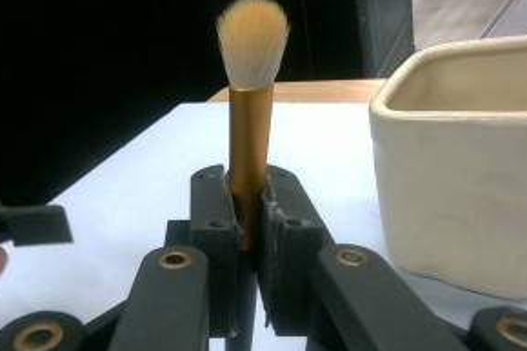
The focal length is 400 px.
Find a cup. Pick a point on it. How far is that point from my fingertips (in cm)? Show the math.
Where the fingertips would meet: at (243, 233), depth ≈ 11.2 cm
Cup: at (446, 140), depth ≈ 16.5 cm
Forward = object depth - fingertip depth = 16.5 - 11.2 = 5.3 cm
Right of the fingertips ≈ 8.9 cm
Down from the fingertips ≈ -3.6 cm
Total distance = √(forward² + right² + down²) = √(5.3² + 8.9² + (-3.6)²) = 11.0 cm
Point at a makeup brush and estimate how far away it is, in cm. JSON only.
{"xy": [253, 28], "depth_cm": 8.3}
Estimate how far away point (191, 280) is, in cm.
6.8
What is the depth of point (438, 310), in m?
0.213
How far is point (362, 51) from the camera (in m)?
1.428
